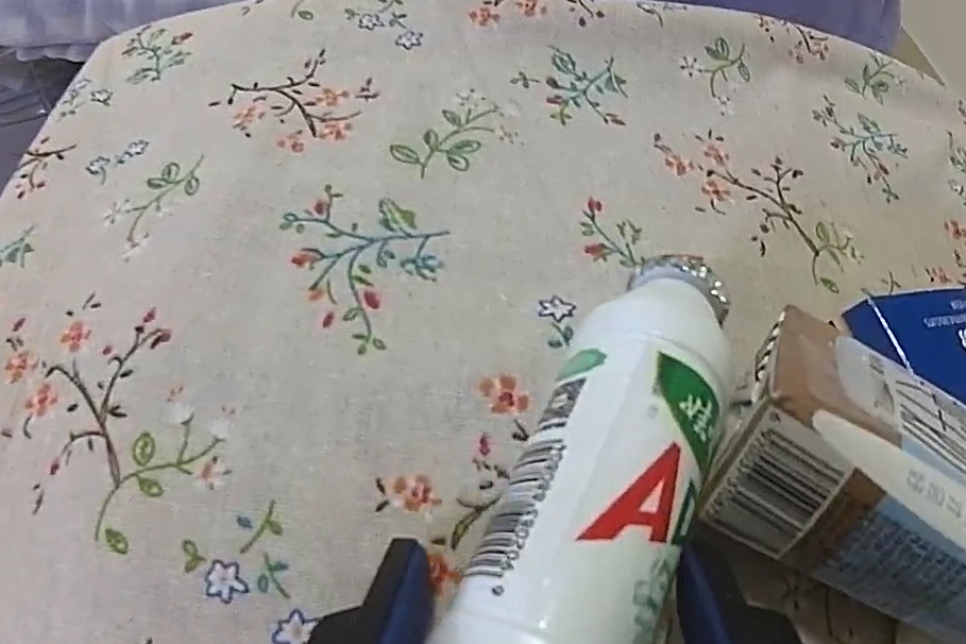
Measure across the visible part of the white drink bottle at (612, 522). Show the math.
True size ≈ 3.1 cm
Endpoints: (511, 473), (678, 554)
Size in the image = sqrt((678 - 511)^2 + (554 - 473)^2) = 186 px
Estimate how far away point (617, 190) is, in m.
0.199
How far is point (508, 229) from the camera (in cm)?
18.0
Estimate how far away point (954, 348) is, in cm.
17.4
